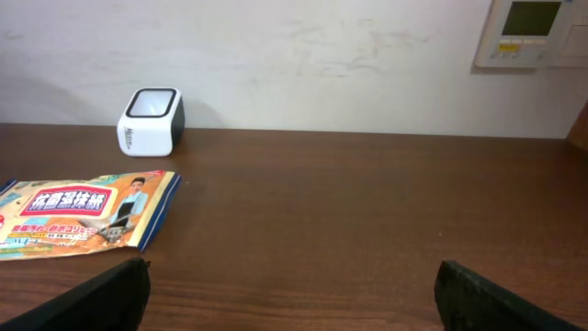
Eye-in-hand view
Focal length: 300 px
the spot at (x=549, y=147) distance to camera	58.6 cm
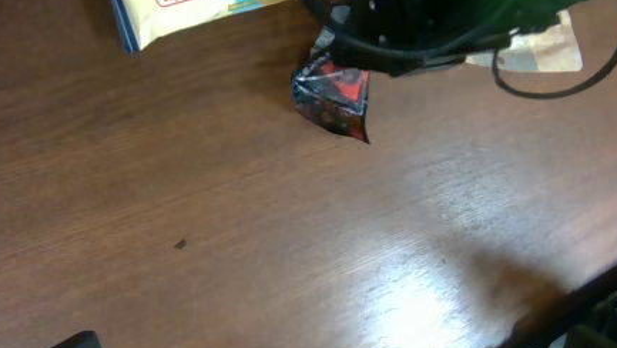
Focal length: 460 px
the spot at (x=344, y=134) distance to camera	37.0 cm
